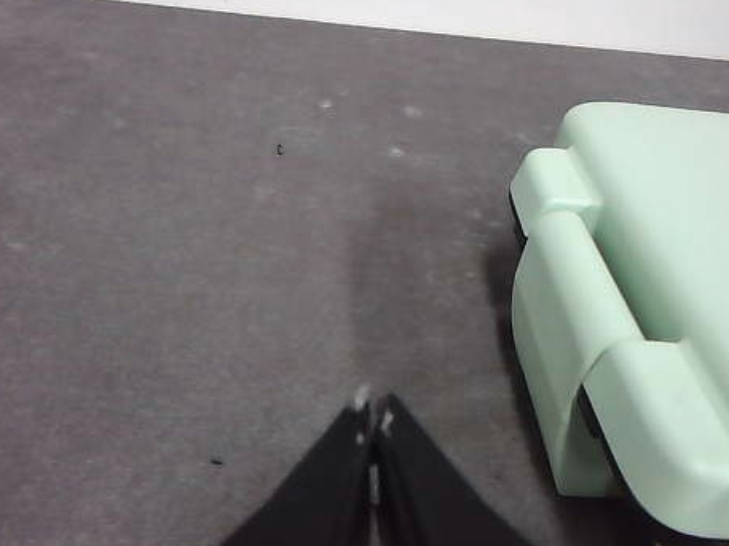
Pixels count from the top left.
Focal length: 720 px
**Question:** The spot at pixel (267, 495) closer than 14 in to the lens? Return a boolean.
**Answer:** True

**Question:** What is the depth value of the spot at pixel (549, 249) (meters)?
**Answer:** About 0.262 m.

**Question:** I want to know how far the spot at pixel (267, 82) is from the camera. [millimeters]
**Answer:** I'd say 542 mm.

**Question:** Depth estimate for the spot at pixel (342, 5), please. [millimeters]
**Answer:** The camera is 666 mm from the spot at pixel (342, 5).

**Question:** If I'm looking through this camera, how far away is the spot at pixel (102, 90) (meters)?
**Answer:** The camera is 0.495 m from the spot at pixel (102, 90).

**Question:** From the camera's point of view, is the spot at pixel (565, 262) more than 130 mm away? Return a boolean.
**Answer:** True

